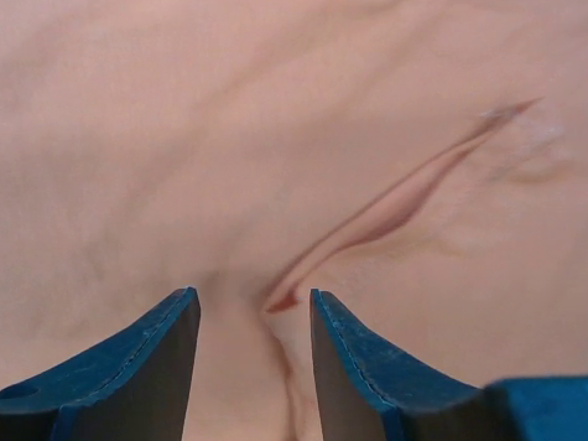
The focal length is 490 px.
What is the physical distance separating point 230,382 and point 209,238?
6.2cm

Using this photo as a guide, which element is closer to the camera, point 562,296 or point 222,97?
point 222,97

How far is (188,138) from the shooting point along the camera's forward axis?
19.2 cm

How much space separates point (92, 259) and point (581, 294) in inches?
8.55

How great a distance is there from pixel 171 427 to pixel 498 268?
0.16m

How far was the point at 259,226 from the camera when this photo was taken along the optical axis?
0.20 meters

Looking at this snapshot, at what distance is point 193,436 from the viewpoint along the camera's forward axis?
0.20m

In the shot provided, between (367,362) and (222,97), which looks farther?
(222,97)

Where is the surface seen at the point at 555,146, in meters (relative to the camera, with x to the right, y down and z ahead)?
(0.114, -0.032, 0.218)

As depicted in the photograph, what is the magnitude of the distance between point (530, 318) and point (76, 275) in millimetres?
200

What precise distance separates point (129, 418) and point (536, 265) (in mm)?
199

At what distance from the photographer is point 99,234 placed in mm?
189

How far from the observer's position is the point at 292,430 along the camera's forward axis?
0.21 m

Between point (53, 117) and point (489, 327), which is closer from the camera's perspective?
point (53, 117)

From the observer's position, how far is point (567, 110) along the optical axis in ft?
0.71

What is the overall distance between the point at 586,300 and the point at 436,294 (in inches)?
2.92

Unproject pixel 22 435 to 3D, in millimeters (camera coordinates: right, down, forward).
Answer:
(-26, 21, 44)

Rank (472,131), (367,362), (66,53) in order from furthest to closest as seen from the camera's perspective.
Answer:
(472,131)
(66,53)
(367,362)

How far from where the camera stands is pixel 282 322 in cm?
20.4

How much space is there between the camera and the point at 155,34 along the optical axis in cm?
18.7

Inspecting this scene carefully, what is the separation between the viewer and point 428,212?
21.0cm

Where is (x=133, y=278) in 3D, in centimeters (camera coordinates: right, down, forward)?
(-6.5, 2.3, 19.2)

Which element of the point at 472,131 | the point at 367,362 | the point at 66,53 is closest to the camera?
the point at 367,362
